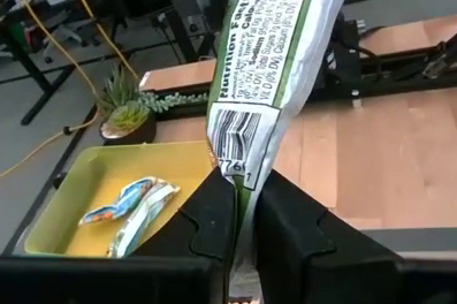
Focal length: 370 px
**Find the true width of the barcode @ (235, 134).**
1.0cm

